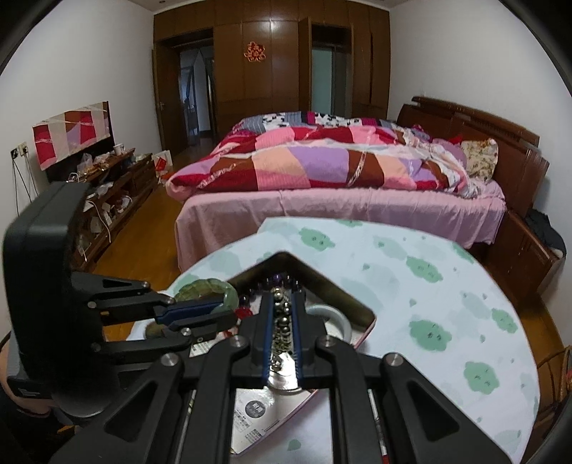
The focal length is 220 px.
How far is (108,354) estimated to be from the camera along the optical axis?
0.08 metres

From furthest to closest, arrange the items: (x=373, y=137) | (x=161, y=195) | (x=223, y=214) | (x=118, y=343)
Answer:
(x=161, y=195) > (x=373, y=137) > (x=223, y=214) > (x=118, y=343)

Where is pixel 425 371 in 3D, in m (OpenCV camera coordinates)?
(0.166, 0.146, 0.175)

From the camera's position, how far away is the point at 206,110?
3.89m

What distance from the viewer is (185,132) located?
11.178 feet

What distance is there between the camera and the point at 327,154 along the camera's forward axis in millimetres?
858

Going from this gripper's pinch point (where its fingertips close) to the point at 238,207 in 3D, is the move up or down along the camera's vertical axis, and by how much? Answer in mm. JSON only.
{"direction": "up", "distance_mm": 173}

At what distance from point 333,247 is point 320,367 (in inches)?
11.26

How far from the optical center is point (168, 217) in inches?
63.12

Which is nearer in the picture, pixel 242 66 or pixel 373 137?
pixel 373 137

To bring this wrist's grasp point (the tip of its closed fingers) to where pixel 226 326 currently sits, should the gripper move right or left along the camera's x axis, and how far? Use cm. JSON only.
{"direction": "left", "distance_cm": 4.1}

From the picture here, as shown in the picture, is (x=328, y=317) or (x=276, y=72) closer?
(x=328, y=317)

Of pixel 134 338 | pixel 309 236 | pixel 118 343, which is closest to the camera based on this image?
pixel 118 343

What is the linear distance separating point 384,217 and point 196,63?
184.81 inches

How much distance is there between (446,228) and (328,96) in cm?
343.2

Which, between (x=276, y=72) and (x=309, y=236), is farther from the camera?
(x=276, y=72)

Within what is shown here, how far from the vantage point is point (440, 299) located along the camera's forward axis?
24.7 centimetres

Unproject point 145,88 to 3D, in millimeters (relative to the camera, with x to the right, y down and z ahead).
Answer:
(-1771, -2060, 1947)

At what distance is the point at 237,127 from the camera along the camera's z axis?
5.423 feet

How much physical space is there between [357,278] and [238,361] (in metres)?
0.26

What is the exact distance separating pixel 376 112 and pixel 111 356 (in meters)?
3.71

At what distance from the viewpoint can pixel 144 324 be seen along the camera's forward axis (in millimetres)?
218

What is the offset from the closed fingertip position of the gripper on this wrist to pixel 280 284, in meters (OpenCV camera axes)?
(0.001, 0.017, 0.155)

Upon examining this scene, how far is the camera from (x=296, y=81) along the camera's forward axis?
2.47 m

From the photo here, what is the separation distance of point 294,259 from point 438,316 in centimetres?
21.8

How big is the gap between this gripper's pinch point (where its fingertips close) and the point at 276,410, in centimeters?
12.3

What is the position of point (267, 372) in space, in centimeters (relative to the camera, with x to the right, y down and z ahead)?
(-0.4, 4.6, 6.8)
